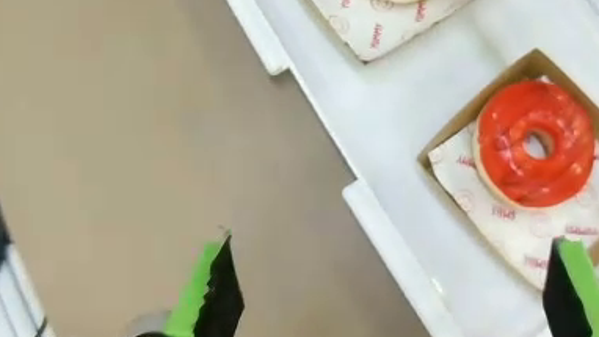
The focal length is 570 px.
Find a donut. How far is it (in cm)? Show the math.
Position in the image: (527, 108)
Edge pixels: (534, 80), (534, 209)
Apparent size = 209 - 80 = 129 px
Physical size ≈ 9.3 cm
Depth = focal length * physical size / apparent size = 570 * 9.3 / 129 = 41.1 cm
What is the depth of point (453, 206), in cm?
40.8
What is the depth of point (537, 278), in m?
0.394
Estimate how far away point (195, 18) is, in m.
0.447
